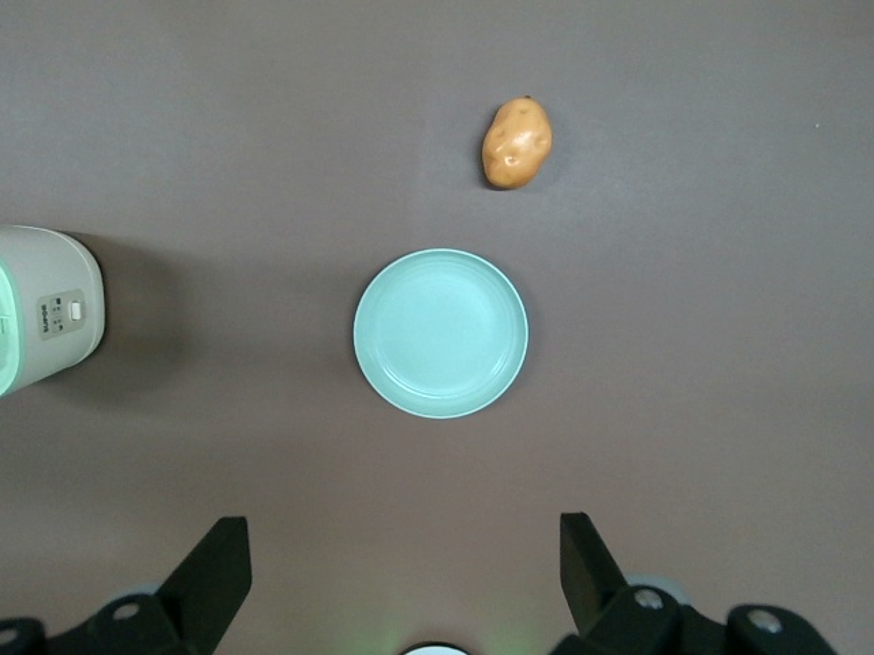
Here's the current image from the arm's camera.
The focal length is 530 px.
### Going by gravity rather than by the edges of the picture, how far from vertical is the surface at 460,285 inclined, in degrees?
88

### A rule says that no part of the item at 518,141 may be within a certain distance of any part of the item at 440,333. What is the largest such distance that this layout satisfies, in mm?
78

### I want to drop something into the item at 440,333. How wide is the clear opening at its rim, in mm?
183

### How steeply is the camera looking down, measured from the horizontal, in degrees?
78

